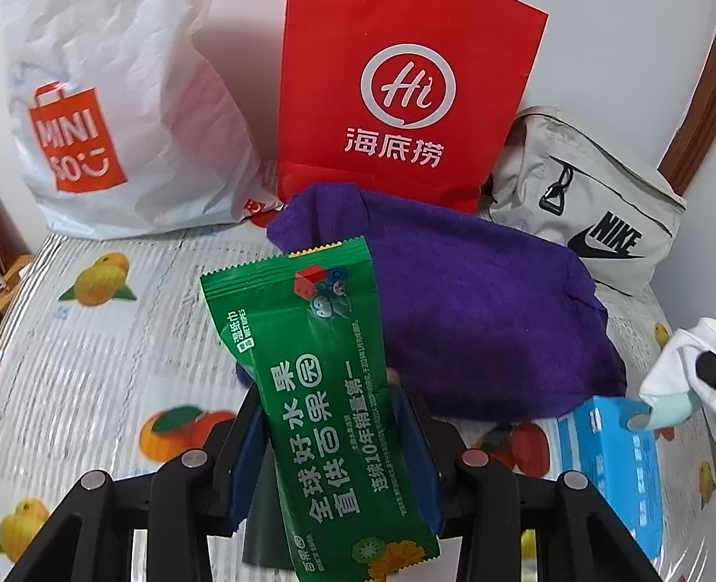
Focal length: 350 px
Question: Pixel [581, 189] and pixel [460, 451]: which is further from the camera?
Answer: pixel [581, 189]

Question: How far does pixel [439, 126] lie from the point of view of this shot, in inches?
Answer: 11.9 inches

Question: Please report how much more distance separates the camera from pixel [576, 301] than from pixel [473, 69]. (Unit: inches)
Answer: 3.8 inches

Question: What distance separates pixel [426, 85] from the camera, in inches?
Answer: 10.6 inches

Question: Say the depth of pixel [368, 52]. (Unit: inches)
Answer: 9.7 inches

